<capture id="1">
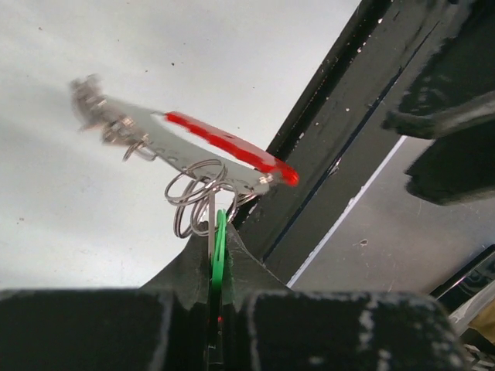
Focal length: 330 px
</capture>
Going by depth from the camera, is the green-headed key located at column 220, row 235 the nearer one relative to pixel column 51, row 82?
yes
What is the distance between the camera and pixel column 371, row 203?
The depth is 45.4 cm.
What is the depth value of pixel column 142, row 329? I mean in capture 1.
Maybe 3.1 cm.
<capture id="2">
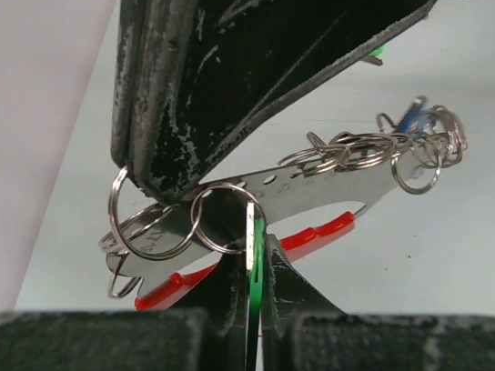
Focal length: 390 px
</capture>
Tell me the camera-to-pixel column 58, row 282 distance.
The camera is 60.3 cm from pixel column 58, row 282.
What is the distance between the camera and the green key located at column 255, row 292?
About 8.8 cm.
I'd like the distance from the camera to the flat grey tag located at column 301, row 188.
Around 14.6 cm.
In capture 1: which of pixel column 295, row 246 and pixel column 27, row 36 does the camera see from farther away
Pixel column 295, row 246, I'd say.
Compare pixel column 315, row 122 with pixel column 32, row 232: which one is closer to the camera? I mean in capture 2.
Pixel column 315, row 122 is nearer the lens.
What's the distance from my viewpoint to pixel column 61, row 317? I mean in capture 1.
It's roughly 3.1 cm from the lens.
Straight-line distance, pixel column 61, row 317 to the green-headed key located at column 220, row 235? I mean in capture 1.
That's roughly 8.7 cm.
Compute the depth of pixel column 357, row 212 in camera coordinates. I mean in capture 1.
Around 45.2 cm.
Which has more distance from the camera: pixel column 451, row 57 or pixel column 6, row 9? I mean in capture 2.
Pixel column 6, row 9 lies farther out.
